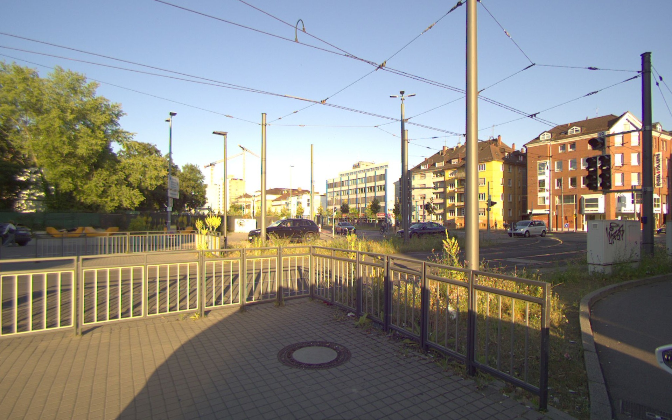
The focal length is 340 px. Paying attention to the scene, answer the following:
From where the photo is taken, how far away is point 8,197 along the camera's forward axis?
49.1 metres

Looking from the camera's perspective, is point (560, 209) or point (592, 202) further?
point (560, 209)

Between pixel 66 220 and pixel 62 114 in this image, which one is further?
pixel 62 114

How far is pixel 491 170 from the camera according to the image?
76.4 metres

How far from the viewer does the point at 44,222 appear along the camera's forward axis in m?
36.3

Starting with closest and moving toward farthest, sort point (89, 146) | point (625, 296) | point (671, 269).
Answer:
point (625, 296), point (671, 269), point (89, 146)

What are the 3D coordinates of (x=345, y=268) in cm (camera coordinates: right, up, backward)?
(11, -87, -555)

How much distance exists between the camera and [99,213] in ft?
133

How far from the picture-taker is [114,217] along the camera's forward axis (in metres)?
41.3

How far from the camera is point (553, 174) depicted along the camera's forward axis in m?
67.2

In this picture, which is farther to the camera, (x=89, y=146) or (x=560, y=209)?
(x=560, y=209)

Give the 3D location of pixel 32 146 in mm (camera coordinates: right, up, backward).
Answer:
(-38415, 7939, -43177)

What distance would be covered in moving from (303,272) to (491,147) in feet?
264

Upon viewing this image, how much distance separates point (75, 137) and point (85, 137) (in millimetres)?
2005

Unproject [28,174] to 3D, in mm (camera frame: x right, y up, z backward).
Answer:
(-45302, 5320, -50339)

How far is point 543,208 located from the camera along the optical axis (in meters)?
67.4

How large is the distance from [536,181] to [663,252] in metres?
64.9

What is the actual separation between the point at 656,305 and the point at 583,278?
177cm

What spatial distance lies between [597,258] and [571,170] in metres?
67.3

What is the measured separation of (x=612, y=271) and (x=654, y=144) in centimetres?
7343

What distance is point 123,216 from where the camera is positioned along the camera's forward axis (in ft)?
138

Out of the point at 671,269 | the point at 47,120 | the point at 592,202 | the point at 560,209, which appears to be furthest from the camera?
the point at 560,209

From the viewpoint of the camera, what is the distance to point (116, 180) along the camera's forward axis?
53.4 metres
